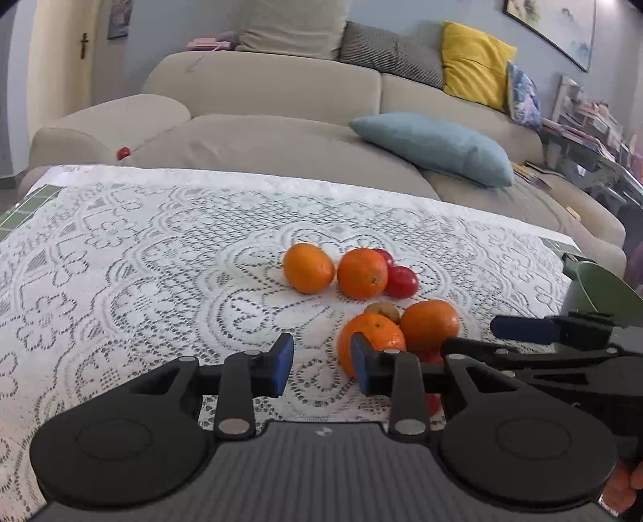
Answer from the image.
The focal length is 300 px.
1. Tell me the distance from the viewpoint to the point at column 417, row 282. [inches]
About 10.6 inches.
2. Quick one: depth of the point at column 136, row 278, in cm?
About 23.0 centimetres.
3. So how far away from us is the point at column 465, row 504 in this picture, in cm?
About 3.6 centimetres.
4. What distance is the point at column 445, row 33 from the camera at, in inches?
About 40.0 inches.
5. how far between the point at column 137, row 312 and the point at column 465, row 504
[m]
About 0.237 metres.
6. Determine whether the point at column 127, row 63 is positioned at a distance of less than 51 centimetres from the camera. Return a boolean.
False
